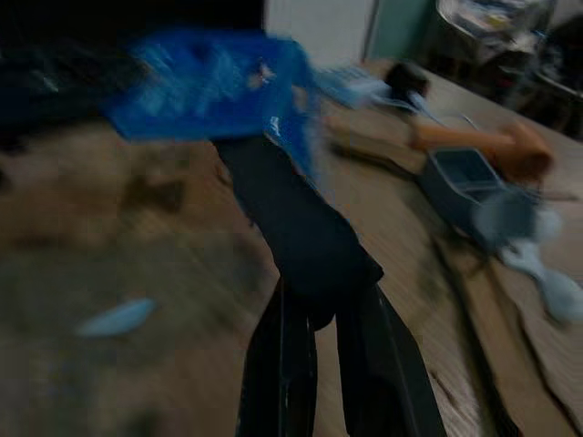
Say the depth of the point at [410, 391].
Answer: 0.062 m
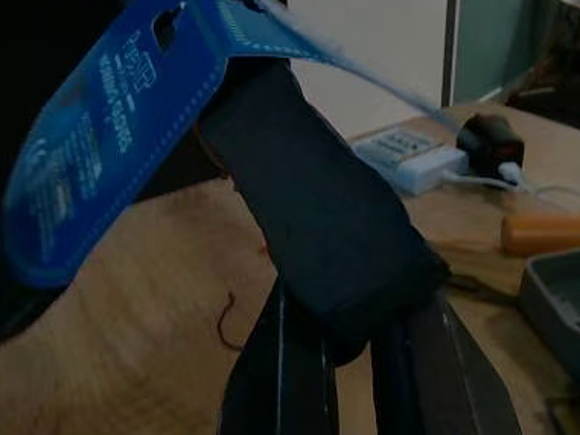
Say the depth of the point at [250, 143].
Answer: 0.099 m
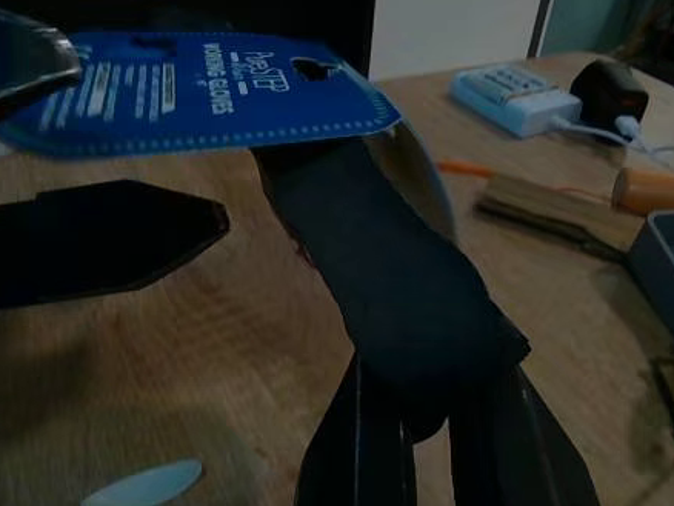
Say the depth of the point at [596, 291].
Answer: 0.350 m
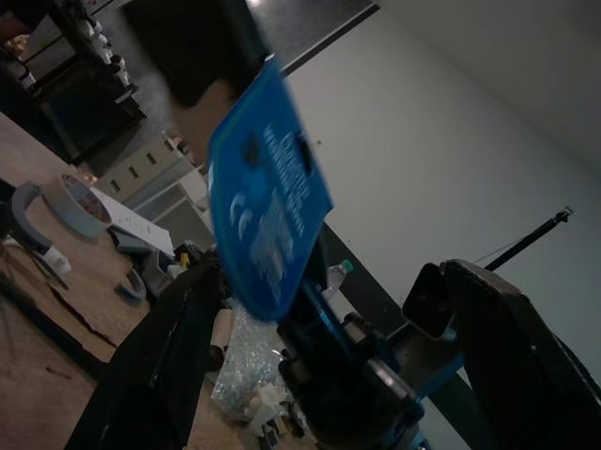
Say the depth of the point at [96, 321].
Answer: 0.353 m
